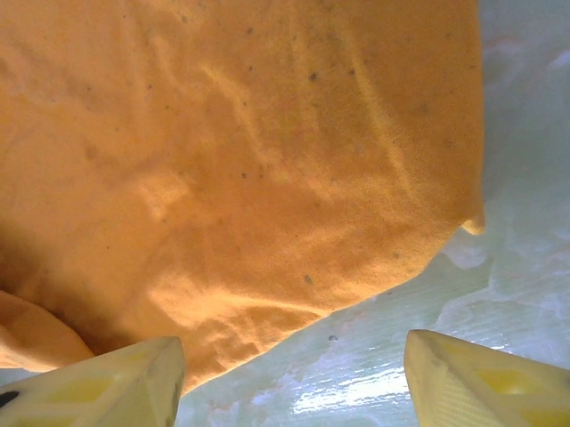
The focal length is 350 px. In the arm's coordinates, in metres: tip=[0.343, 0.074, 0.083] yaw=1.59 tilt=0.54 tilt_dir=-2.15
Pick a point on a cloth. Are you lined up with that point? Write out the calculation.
Cloth: at (226, 171)
Where the gripper would land: (357, 280)
Error right in the picture ≈ -0.065 m
Error up in the picture ≈ 0.047 m
Picture right, in the arm's axes = (cos(yaw), sin(yaw)) = (cos(1.59), sin(1.59)) = (-0.019, 1.000)
Picture up, in the arm's axes = (-sin(yaw), cos(yaw)) = (-1.000, -0.019)
Move = error right × picture right + error up × picture up = -0.065 × (-0.019, 1.000) + 0.047 × (-1.000, -0.019) = (-0.046, -0.066) m
Goal = tip + move = (0.343, 0.074) + (-0.046, -0.066) = (0.297, 0.008) m
Length of the move = √((-0.046)² + (-0.066)²) = 0.080 m
Lined up (within 0.02 m)? 0.080 ≥ 0.02, so no
